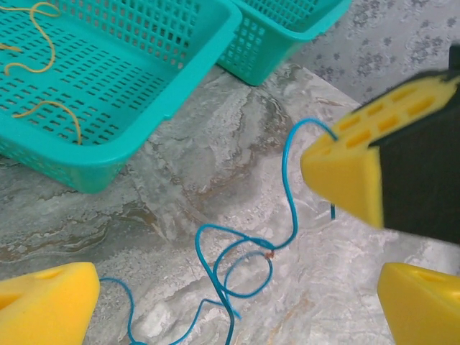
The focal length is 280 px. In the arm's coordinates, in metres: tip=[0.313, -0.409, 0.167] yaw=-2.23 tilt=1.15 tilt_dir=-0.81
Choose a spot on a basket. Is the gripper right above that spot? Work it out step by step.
Basket: at (133, 57)
Where the gripper would land: (175, 342)
Error right in the image ≈ -0.098 m
Error up in the image ≈ 0.304 m
Image right, in the arm's axes = (cos(yaw), sin(yaw)) = (cos(-2.23), sin(-2.23)) = (-0.612, -0.790)
Image up, in the arm's axes = (-sin(yaw), cos(yaw)) = (0.790, -0.612)
Move = error right × image right + error up × image up = -0.098 × (-0.612, -0.790) + 0.304 × (0.790, -0.612) = (0.300, -0.109) m
New position = tip + move = (0.313, -0.409) + (0.300, -0.109) = (0.613, -0.518) m
Distance to move = √(0.300² + (-0.109)²) = 0.319 m
Lined up (within 0.02 m)? 0.319 ≥ 0.02, so no
